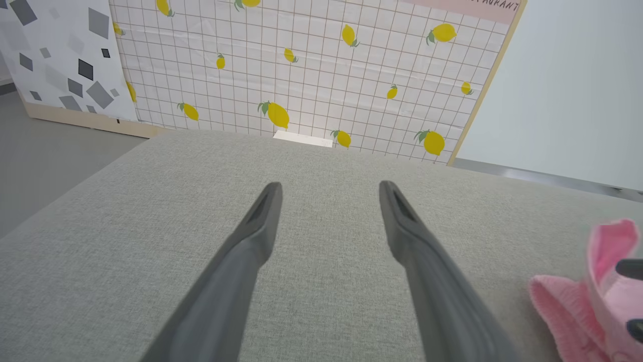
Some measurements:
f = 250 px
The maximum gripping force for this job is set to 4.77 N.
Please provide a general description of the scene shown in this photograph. The photograph shows a mostly empty, grey-beige textured surface with two dark gripper fingers extending over it. Behind the surface stands a white panel with a grid and yellow lemon designs, beside a panel bearing grey and black diamond-like shapes. A pink item with dark spots is partly visible at the right edge.
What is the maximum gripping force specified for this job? 4.77 N
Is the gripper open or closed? The gripper is open.
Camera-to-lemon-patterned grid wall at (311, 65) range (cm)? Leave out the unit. 79.4
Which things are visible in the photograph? A textured grey-beige surface, a lemon-patterned panel, a panel with grey and black shapes, a pink item with dark spots and two gripper fingers are visible.
